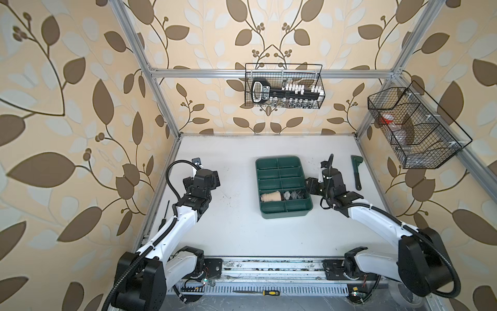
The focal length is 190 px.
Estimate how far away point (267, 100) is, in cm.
88.8
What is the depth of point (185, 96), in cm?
105.6
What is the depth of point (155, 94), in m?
1.005
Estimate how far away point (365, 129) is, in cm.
119.8
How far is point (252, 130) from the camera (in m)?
1.239
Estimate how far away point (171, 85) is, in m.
1.005
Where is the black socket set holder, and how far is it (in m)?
(262, 91), 0.849 m
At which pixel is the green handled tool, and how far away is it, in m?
(355, 160), 1.073 m
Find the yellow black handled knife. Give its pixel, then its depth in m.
(271, 292), 0.696 m
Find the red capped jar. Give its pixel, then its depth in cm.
(387, 118), 82.1 cm
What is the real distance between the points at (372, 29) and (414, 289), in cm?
91.7
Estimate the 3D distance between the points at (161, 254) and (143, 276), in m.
0.049
